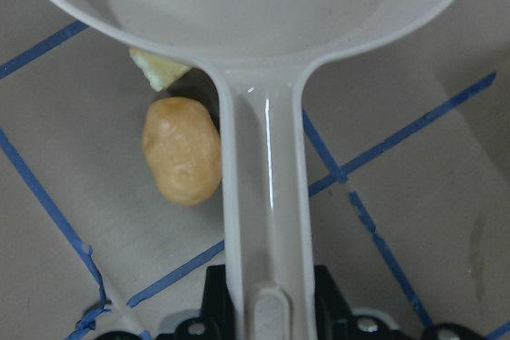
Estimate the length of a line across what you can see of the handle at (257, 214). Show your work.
Real span ≈ 3.0 cm
Edge pixels: (225, 216), (309, 211)
Span in the image = √((309 − 225)² + (216 − 211)²) = 84 px
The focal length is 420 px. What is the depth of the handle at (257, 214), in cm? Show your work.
Depth = focal length × real span ÷ span in the image = 420 × 3.0 ÷ 84 = 15.0 cm
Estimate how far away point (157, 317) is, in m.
0.393
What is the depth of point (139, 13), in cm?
21.6
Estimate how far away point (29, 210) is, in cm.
37.2
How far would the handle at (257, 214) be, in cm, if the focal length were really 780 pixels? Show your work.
Depth = focal length × real span ÷ span in the image = 780 × 3.0 ÷ 84 = 27.9 cm
